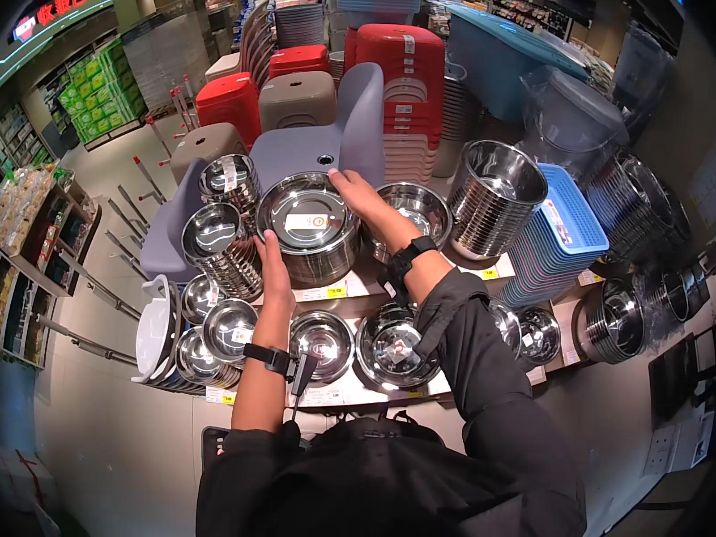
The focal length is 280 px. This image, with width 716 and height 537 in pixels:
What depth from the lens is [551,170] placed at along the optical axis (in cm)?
57.9

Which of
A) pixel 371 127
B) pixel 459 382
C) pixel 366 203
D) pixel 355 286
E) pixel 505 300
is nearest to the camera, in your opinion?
pixel 459 382

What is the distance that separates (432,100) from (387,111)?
0.513ft

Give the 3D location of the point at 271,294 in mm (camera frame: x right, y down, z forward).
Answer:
(-129, 39, 395)

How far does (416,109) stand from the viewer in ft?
2.628

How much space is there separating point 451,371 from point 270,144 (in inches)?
29.19

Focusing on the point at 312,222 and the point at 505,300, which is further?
the point at 505,300

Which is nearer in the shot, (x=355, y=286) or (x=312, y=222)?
(x=312, y=222)

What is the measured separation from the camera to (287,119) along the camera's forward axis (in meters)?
0.815

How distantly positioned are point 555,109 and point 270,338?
0.898 meters

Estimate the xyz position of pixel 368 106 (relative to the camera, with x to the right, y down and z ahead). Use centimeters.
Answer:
(2.2, -31.2, 46.3)

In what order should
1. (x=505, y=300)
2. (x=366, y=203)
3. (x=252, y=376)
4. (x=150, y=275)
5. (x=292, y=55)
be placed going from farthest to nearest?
1. (x=292, y=55)
2. (x=150, y=275)
3. (x=505, y=300)
4. (x=366, y=203)
5. (x=252, y=376)

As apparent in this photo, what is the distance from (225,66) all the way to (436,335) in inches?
61.79

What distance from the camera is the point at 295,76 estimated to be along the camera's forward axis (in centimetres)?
81.8

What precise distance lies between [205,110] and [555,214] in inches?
53.90

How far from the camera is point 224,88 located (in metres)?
0.949

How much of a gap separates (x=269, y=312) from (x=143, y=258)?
0.728m

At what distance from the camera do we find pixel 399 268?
0.382m

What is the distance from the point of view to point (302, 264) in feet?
1.748

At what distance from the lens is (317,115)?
0.815 meters

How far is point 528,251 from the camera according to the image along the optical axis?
518mm

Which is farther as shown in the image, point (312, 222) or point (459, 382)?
point (312, 222)

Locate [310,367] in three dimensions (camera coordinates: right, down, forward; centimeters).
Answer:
(-7.3, 15.3, 40.3)
